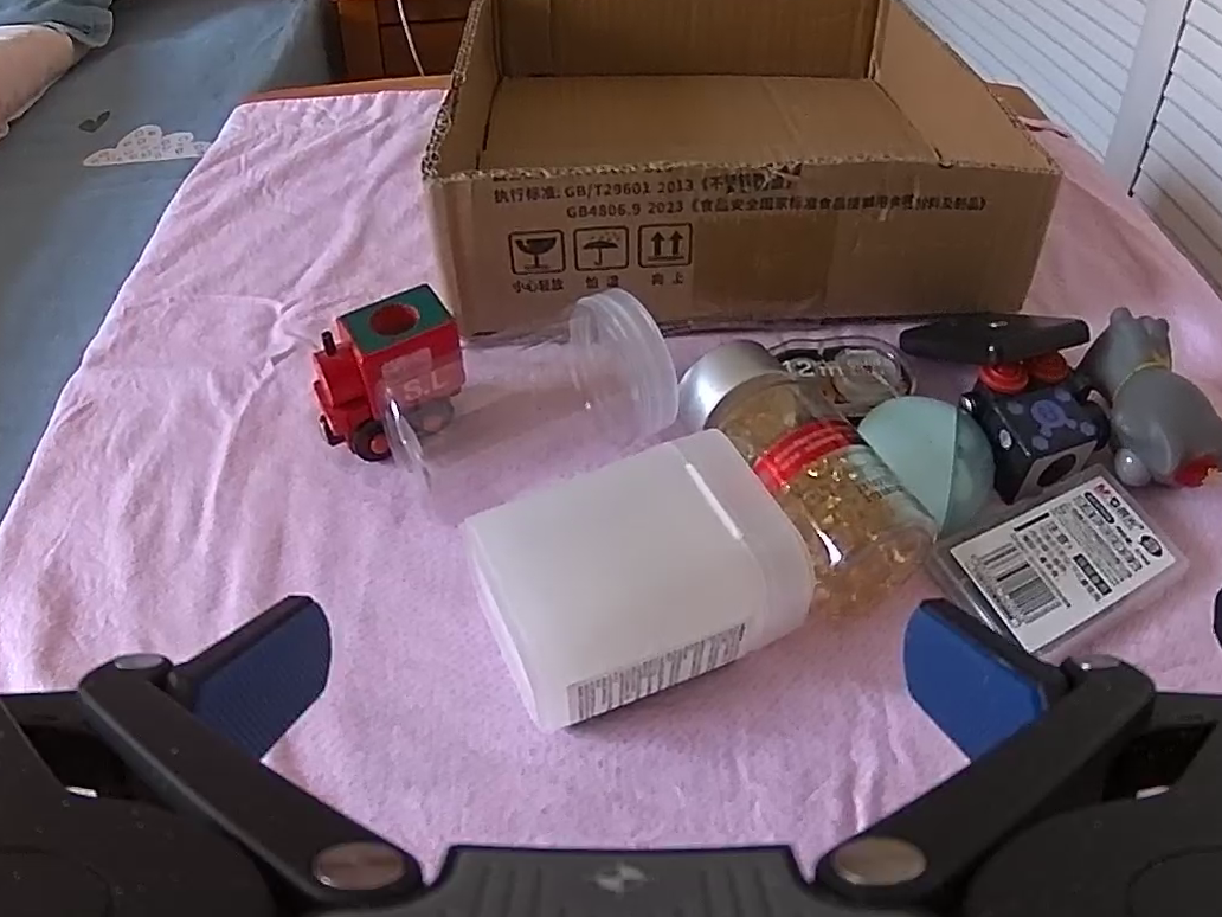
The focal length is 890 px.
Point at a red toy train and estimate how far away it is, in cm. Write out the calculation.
Position in the image: (394, 352)
Edges: (318, 402), (461, 351)
Size in pixels = sqrt((461 - 318)**2 + (402 - 351)**2) = 152 px
True size ~ 5.1 cm
Distance from the camera = focal length * true size / size in pixels = 890 * 5.1 / 152 = 29.9 cm
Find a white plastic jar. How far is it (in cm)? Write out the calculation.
Position in the image: (631, 576)
Edges: (494, 630), (785, 517)
Size in pixels = sqrt((785 - 494)**2 + (630 - 517)**2) = 312 px
True size ~ 8.3 cm
Distance from the camera = focal length * true size / size in pixels = 890 * 8.3 / 312 = 23.7 cm
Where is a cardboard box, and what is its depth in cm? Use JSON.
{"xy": [822, 191], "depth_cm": 31.1}
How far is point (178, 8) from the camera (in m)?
0.929
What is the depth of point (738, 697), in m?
0.239
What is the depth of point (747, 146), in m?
0.443
